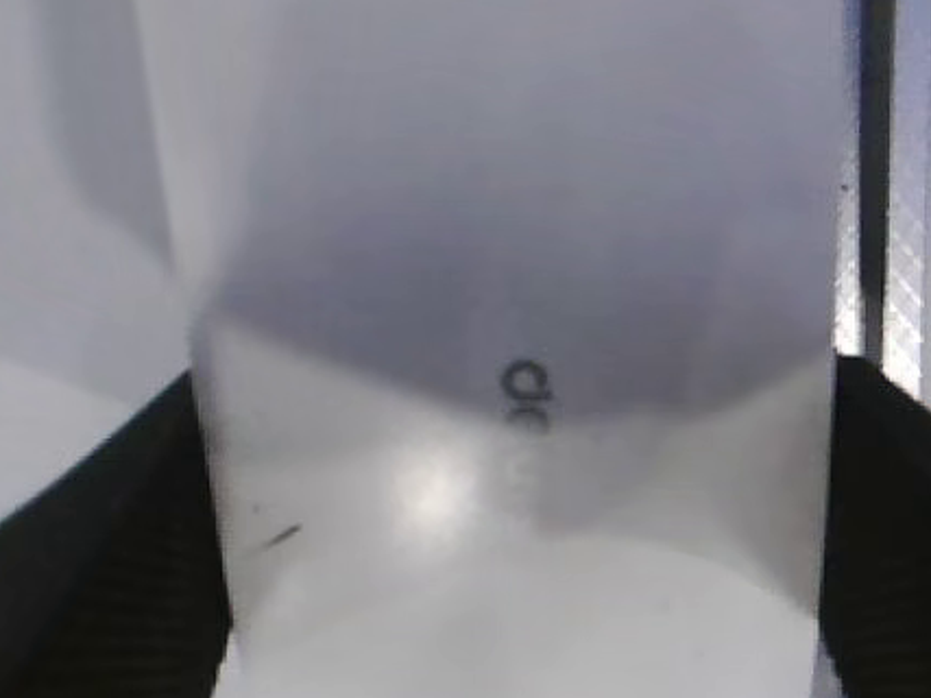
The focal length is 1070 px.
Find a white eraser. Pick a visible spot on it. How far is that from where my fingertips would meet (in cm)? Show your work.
Where the fingertips would meet: pixel (524, 422), depth: about 12.1 cm
White eraser: pixel (487, 151), depth: about 9.3 cm
Ahead = object depth - fingertip depth = 9.3 - 12.1 = -2.8 cm
Right of the fingertips: about -0.3 cm
Down from the fingertips: about -2.9 cm
Total distance = sqrt(ahead^2 + right^2 + down^2) = sqrt((-2.8)^2 + (-0.3)^2 + (-2.9)^2) = 4.0 cm
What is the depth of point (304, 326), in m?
0.097
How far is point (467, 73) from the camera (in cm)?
9.1
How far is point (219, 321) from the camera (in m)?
0.097
